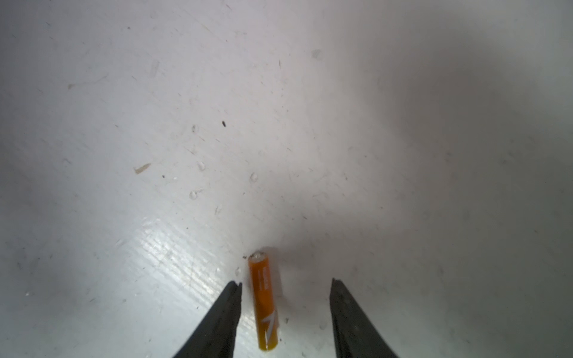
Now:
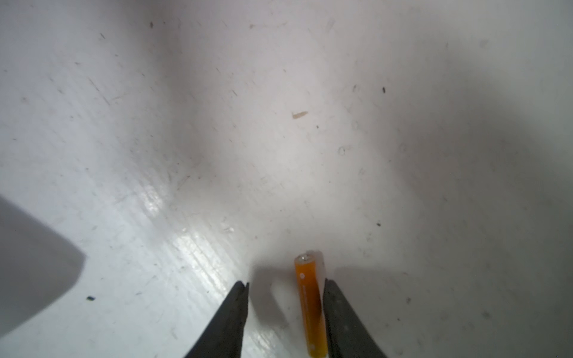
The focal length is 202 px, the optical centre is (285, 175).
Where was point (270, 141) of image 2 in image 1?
[117, 202]
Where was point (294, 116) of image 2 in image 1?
[136, 171]
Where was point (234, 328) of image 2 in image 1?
on the gripper
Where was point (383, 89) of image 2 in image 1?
[223, 123]
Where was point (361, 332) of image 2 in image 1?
on the gripper
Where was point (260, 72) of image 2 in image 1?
[91, 134]
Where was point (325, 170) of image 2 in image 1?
[180, 217]
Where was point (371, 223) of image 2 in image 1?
[236, 258]
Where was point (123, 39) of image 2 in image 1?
out of view
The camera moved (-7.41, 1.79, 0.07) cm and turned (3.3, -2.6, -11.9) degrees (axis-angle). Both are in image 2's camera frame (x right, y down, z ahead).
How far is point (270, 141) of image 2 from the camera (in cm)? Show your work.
Same point in image 1: (117, 202)
Lens distortion: small
With the camera's turn undone = (117, 202) rotated by (-3.3, 2.6, 11.9) degrees = (128, 179)
Disparity in x = 128 − 270 = -142 px
Pixels from centre = 128 − 285 = -157 px
Depth = (focal length × move right − pixels from centre × move ahead) ÷ disparity = (202 × (-7.41) − (-157) × 0.07) ÷ (-142) = (-1496.82 − (-10.99)) ÷ (-142) = -1485.83 ÷ (-142) = 10.5 cm
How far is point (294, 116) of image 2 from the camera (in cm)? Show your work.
Same point in image 1: (136, 171)
Lens distortion: small
With the camera's turn undone = (136, 171) rotated by (-3.3, 2.6, 11.9) degrees = (153, 154)
Disparity in x = 153 − 294 = -141 px
Pixels from centre = 153 − 285 = -132 px
Depth = (focal length × move right − pixels from centre × move ahead) ÷ disparity = (202 × (-7.41) − (-132) × 0.07) ÷ (-141) = (-1496.82 − (-9.24)) ÷ (-141) = -1487.58 ÷ (-141) = 10.6 cm
